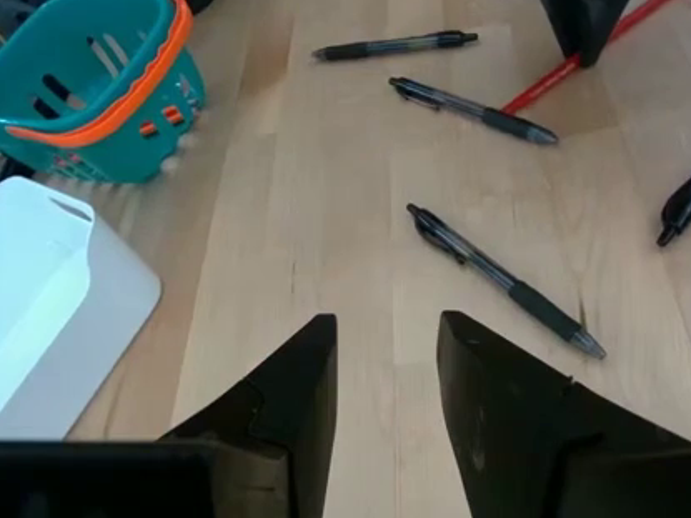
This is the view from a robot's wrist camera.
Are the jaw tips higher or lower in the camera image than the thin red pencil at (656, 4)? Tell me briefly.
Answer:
In the camera image, the jaw tips appear lower than the thin red pencil at (656, 4).
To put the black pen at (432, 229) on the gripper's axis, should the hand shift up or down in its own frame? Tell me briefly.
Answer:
You'd move down.
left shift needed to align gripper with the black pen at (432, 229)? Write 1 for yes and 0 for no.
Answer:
0
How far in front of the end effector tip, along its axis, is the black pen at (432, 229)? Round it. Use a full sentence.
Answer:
Projected onto the approach axis, the distance from the fingertips to the black pen at (432, 229) comes to 21 centimetres.
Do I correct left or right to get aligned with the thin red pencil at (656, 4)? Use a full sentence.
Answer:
In the photo, the thin red pencil at (656, 4) is found to the right of the gripper.
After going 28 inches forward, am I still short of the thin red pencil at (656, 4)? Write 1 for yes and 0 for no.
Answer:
0
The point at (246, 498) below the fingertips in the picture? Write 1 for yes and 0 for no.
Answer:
1.
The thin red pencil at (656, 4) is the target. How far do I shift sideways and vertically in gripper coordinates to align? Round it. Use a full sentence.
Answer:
Move the gripper 21 centimetres to the right and 9 centimetres up.
